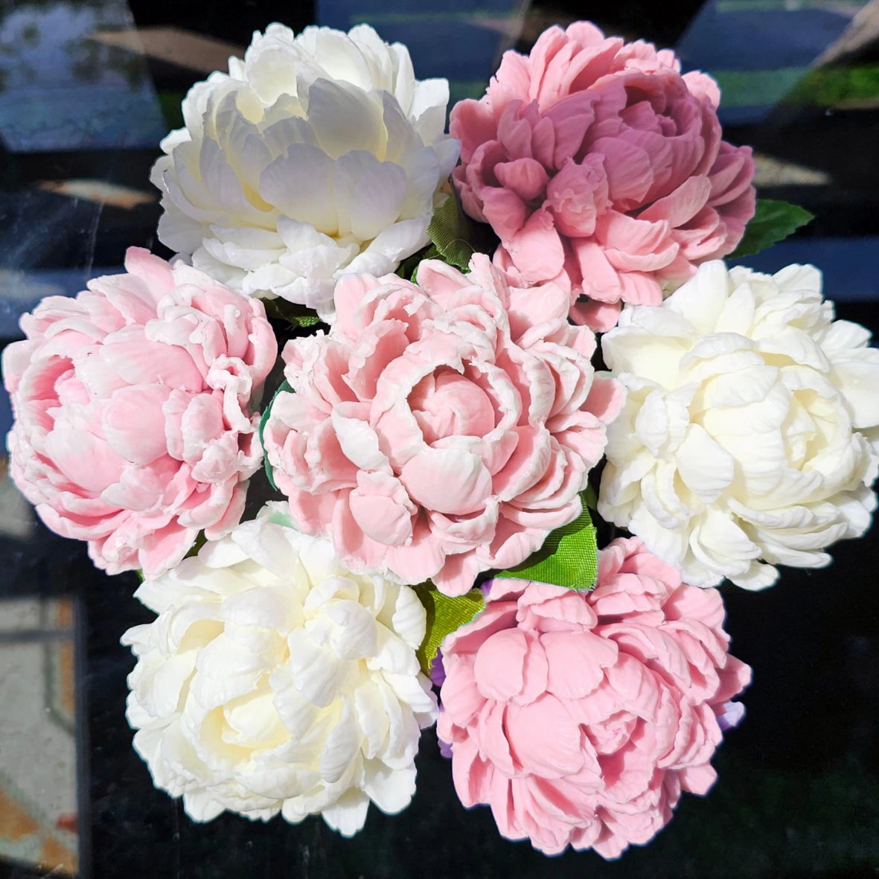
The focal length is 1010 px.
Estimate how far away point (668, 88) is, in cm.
25.0
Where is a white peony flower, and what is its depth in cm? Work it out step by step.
Location: (277, 681)
Edge pixels: (146, 581), (412, 781)
Span in the image = sqrt((412 - 146)^2 + (781 - 581)^2) = 333 px
Real span ≈ 7.4 cm
Depth = focal length * real span / span in the image = 1010 * 7.4 / 333 = 22.4 cm
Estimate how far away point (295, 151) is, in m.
0.21
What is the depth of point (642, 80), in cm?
24.5
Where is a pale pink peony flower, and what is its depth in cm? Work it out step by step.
Location: (440, 423)
Edge pixels: (284, 491), (592, 351)
Span in the image = sqrt((592 - 284)^2 + (491 - 351)^2) = 338 px
Real span ≈ 6.8 cm
Depth = focal length * real span / span in the image = 1010 * 6.8 / 338 = 20.3 cm
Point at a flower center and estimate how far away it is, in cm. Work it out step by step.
Location: (450, 406)
Edge pixels: (409, 393), (494, 420)
Span in the image = sqrt((494 - 409)^2 + (420 - 393)^2) = 89 px
Real span ≈ 1.8 cm
Depth = focal length * real span / span in the image = 1010 * 1.8 / 89 = 20.4 cm
